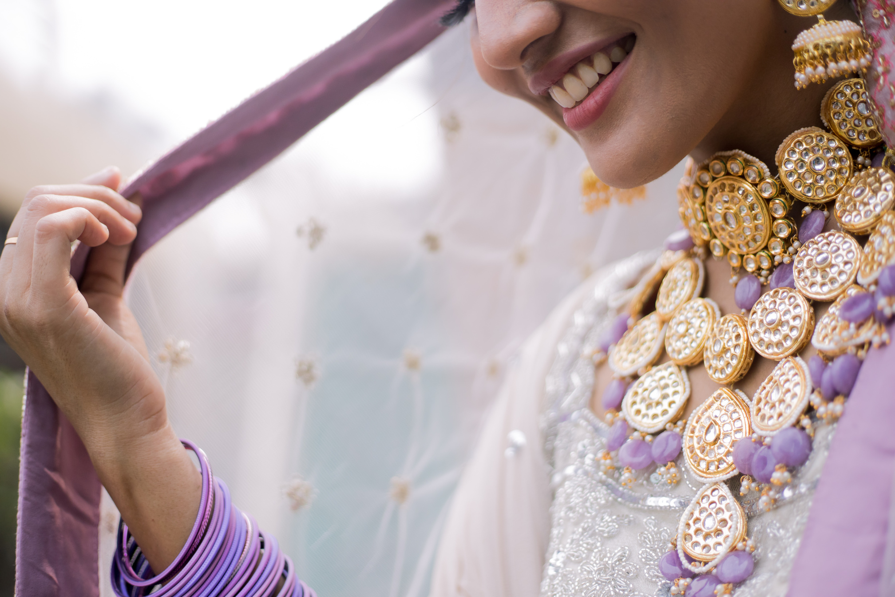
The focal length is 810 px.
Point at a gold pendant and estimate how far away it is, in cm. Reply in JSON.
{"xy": [738, 210], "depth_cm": 38.1}
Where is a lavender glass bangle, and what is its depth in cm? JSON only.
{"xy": [192, 534], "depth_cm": 38.7}
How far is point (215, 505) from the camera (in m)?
0.40
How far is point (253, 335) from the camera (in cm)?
47.7
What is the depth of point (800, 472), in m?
0.33
